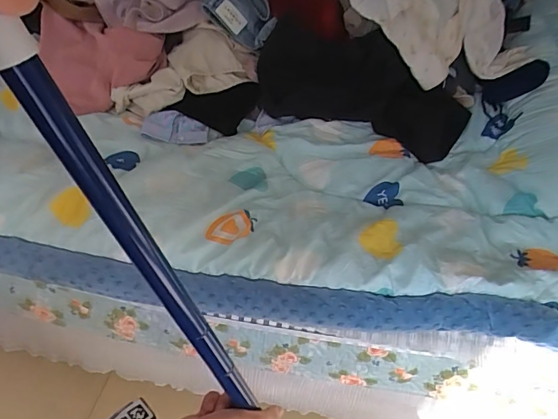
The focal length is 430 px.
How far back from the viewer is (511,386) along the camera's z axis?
2.393ft

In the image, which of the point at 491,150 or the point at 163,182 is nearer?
the point at 163,182

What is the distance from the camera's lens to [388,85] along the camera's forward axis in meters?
0.94

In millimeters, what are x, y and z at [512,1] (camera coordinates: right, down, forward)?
(573, -509, 1064)

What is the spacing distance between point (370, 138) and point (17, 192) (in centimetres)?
69.8

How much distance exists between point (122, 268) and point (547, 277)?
2.298ft

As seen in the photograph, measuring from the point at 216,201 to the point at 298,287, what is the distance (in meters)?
0.21

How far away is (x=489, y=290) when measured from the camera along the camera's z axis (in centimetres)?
68.6

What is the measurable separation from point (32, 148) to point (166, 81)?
0.31m

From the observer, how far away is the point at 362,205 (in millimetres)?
841

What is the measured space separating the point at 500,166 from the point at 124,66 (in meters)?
0.84

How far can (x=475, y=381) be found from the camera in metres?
0.75

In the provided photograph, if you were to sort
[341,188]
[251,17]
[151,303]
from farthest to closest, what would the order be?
[251,17] > [341,188] > [151,303]

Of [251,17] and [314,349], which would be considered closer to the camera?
[314,349]

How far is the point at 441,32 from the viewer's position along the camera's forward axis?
0.90 meters

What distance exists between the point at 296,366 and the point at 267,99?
57.1cm

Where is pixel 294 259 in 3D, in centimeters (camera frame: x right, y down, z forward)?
(2.6, 8.5, 73.8)

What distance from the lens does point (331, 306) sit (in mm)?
704

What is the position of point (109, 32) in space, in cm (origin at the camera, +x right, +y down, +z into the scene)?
(-38.1, -39.6, 97.4)

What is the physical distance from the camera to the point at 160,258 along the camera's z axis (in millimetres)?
319

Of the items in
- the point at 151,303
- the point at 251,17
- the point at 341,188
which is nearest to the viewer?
the point at 151,303

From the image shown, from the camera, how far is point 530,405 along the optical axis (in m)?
0.75
